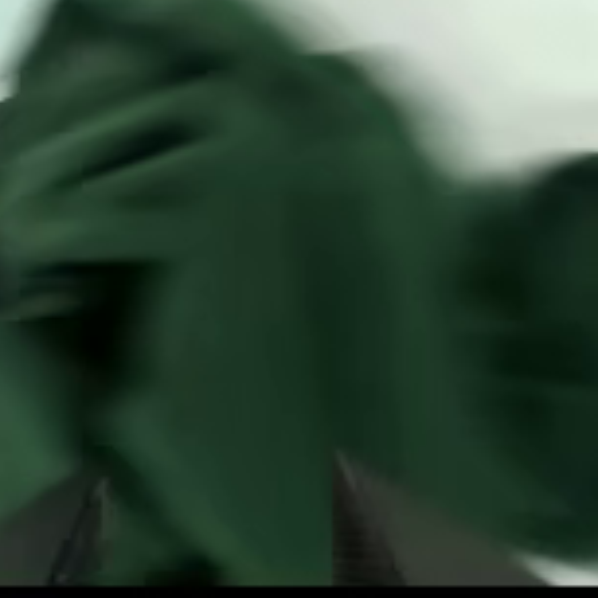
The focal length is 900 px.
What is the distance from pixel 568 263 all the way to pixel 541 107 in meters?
0.054

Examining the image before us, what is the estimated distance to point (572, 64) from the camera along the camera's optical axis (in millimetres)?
306

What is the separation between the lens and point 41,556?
0.453 feet

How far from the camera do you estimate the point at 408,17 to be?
0.318 meters

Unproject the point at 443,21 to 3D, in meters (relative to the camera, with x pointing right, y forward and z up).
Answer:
(0.049, 0.315, 0.095)

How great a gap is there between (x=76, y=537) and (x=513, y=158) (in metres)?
0.213

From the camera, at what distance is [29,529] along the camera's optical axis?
0.146m

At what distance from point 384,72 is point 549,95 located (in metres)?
0.055

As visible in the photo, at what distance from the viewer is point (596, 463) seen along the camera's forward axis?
304 mm

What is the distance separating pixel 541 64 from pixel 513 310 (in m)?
0.082

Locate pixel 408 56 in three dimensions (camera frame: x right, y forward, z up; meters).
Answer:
(0.038, 0.319, 0.085)

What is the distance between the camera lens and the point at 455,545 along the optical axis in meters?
0.148

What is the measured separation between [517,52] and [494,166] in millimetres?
38

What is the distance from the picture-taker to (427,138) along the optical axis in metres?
0.319

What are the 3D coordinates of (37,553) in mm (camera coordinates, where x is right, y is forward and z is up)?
(-41, 138, -40)

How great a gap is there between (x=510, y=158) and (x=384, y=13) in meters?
0.067

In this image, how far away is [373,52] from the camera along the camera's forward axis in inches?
12.72

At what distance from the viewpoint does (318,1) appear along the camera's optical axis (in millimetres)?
326
